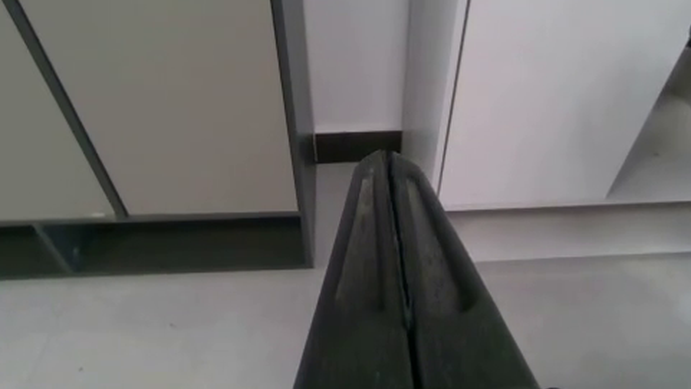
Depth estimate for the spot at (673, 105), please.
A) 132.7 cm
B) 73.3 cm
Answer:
B) 73.3 cm
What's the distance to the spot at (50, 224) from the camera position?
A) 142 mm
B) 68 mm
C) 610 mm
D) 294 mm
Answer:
C) 610 mm
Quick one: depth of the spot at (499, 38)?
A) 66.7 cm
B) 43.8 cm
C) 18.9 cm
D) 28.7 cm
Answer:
B) 43.8 cm
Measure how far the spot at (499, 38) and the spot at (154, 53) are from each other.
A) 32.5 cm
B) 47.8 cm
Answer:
A) 32.5 cm
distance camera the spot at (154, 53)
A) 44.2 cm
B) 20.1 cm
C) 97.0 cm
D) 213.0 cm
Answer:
A) 44.2 cm
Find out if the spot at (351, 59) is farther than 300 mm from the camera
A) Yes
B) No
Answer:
A) Yes
